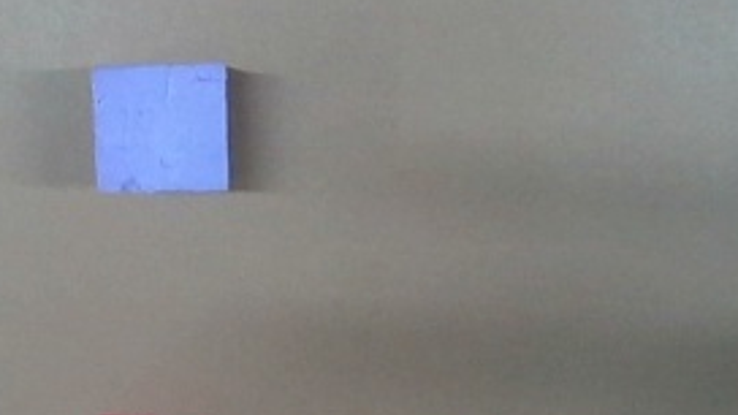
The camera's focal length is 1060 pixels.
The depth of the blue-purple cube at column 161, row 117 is 48.7 centimeters.
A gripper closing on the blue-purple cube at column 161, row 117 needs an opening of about 6.0 centimeters.
